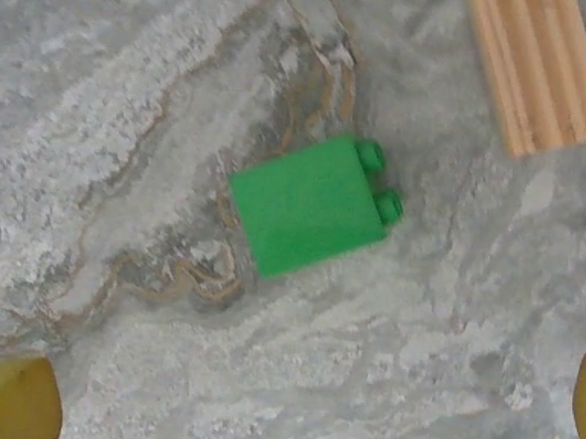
- To get the lone green brick at (313,200) over to the small ribbed wooden block at (534,43), would it have to go right or left in the image?
- right
- Up or down: where is the lone green brick at (313,200) in the image relative to the small ribbed wooden block at (534,43)?
- down
